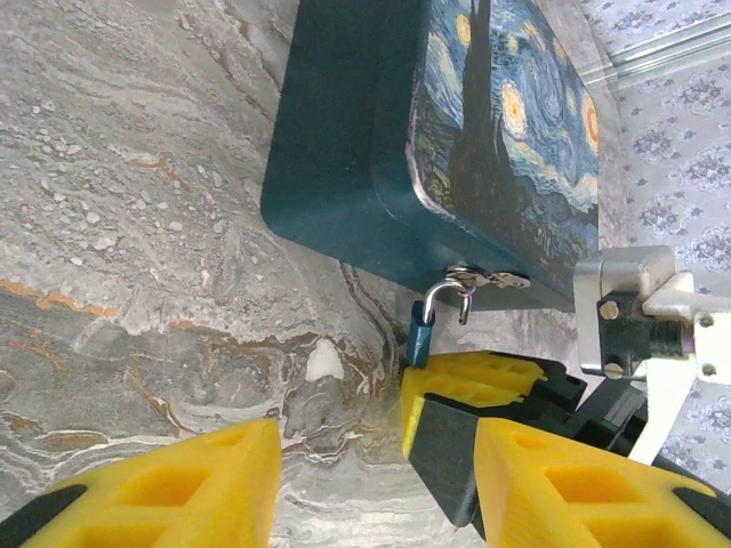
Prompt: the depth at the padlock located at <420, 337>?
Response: 20.1 centimeters.

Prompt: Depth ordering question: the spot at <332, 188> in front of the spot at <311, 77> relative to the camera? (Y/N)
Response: Y.

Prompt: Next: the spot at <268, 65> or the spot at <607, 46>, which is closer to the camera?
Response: The spot at <268, 65>.

